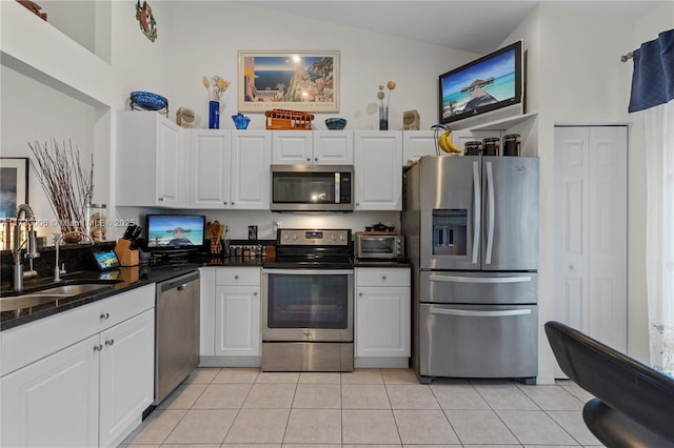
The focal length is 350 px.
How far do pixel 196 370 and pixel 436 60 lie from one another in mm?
3796

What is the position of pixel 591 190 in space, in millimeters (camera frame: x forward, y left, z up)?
(2848, -2075, 271)

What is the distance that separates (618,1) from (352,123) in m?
2.28

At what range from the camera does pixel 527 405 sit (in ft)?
8.07

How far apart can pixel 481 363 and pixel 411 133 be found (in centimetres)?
209

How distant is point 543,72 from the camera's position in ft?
9.18

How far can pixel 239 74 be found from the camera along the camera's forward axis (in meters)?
3.65

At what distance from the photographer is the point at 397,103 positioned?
3682 millimetres

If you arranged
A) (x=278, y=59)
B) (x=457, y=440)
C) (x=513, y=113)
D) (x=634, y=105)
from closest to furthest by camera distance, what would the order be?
(x=457, y=440) → (x=634, y=105) → (x=513, y=113) → (x=278, y=59)

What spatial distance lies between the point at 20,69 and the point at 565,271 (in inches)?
161

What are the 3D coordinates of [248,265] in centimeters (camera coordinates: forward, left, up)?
(300, 76, -36)

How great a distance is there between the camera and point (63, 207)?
8.52 feet

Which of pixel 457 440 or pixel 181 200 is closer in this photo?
pixel 457 440

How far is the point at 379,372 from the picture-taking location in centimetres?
299

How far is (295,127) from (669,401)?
10.3 feet

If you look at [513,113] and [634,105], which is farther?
[513,113]

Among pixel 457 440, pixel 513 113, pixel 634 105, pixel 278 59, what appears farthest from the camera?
pixel 278 59

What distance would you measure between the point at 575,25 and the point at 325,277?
2.86 metres

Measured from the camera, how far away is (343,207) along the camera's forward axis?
3262mm

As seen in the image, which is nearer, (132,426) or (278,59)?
(132,426)

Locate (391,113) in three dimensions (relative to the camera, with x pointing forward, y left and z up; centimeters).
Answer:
(368, -57, 117)

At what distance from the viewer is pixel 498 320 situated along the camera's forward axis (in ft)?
8.99

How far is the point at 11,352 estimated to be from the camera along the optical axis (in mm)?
1236
